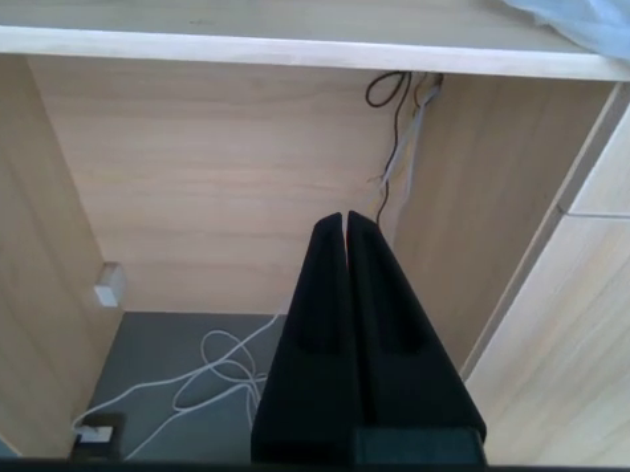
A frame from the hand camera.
3D dist point (x=121, y=349) to point (x=586, y=379): 40 in.
point (x=586, y=379) observed depth: 25 in.
point (x=551, y=222) distance from viewpoint: 17 in.
Distance (point (x=549, y=170), point (x=551, y=222)): 2 in.
